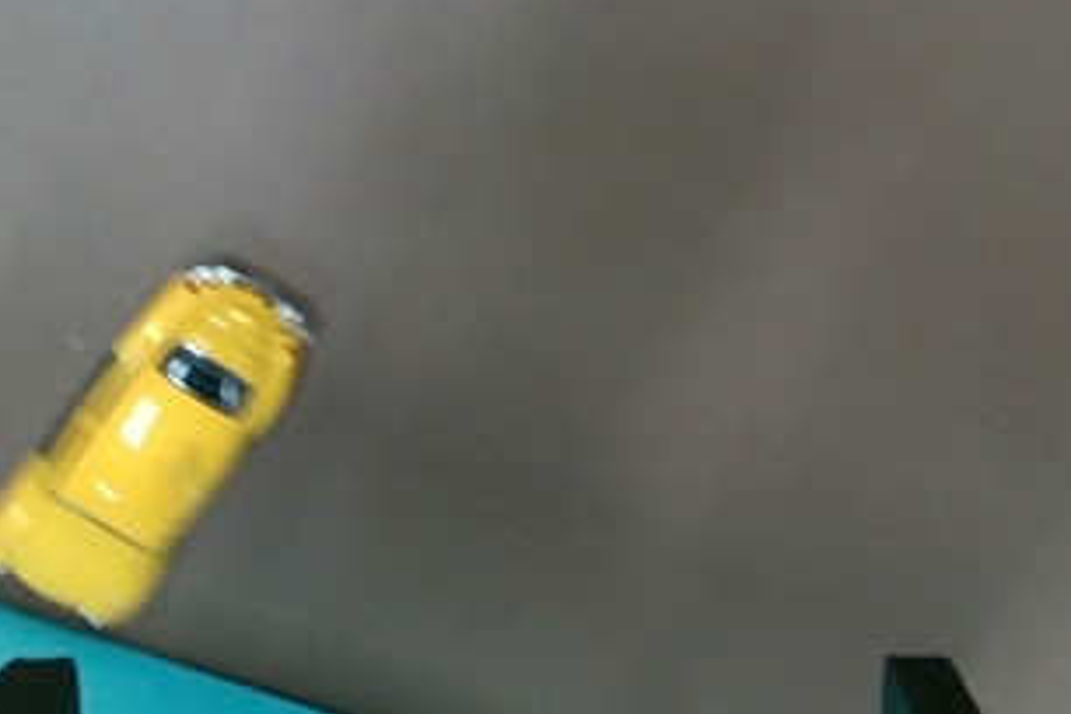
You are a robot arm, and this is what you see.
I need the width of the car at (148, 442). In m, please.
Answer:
Approximately 0.045 metres
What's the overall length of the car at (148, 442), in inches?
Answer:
Approximately 4.1 inches
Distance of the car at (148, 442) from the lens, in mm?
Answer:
Approximately 364 millimetres
